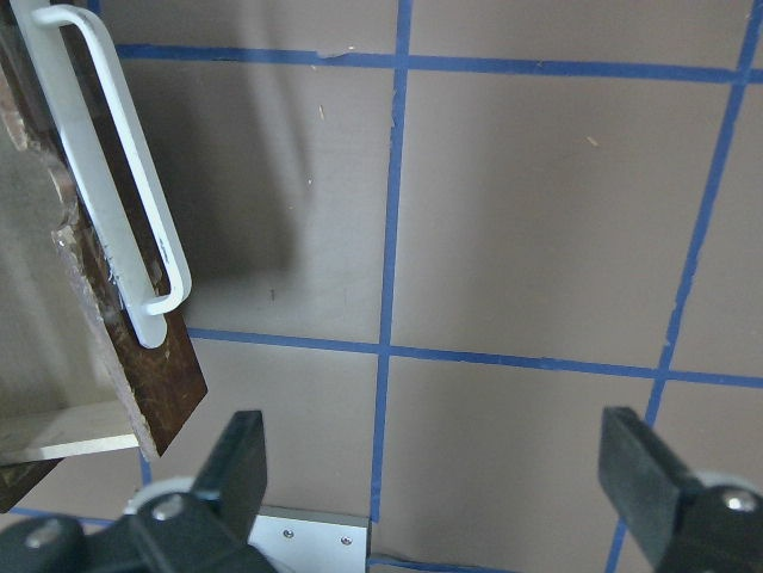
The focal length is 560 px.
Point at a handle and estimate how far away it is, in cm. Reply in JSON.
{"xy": [38, 18], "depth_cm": 27.2}
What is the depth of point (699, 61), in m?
0.387
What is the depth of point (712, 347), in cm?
46.3
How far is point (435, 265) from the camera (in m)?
0.462
